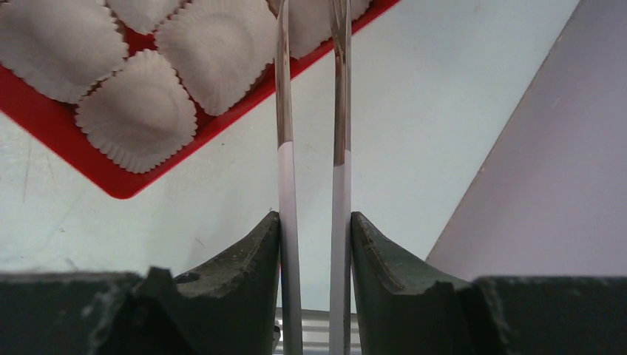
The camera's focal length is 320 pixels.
**Question:** To reach the red box at (44, 116) from the image centre, should the gripper move towards or away from the image's right edge?
**Answer:** away from

**Question:** With col = int(2 * x / width), which index would the red box at (44, 116) get, column 1 or column 0?
**Answer:** column 0

